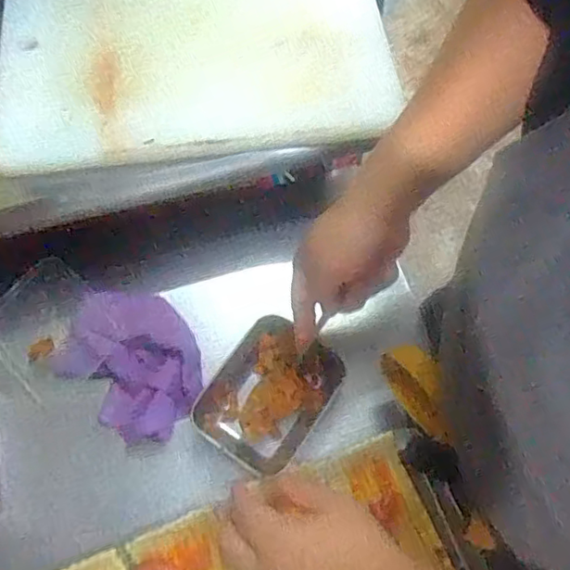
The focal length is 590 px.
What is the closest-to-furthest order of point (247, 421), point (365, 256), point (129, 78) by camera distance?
1. point (365, 256)
2. point (247, 421)
3. point (129, 78)

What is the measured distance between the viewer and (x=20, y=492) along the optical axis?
58.1 centimetres

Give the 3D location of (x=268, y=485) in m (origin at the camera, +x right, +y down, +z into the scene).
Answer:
(-0.013, 0.174, 0.528)

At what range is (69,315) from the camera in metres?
0.62

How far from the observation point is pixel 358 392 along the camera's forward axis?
611 mm

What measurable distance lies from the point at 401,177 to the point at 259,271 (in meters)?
0.22

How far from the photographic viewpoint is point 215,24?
2.056 feet

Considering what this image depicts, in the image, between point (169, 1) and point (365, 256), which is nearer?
point (365, 256)

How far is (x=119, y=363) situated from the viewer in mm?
595

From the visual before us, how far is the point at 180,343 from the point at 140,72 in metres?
0.28

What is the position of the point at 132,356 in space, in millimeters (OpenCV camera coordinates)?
(-149, 69, 596)

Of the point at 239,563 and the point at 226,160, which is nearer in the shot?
the point at 239,563

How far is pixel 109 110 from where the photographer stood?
0.58m

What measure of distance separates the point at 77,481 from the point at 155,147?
0.33m

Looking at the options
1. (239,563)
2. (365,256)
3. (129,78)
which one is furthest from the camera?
(129,78)

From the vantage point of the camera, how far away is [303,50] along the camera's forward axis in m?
0.61

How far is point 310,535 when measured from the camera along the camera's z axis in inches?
16.58

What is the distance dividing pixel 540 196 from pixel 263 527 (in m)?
0.30

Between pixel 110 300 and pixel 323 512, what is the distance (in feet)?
1.01

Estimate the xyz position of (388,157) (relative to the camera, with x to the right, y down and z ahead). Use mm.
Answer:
(86, -105, 470)

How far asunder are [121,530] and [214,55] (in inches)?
18.88

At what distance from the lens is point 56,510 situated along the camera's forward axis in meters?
0.58

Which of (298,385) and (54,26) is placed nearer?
(298,385)
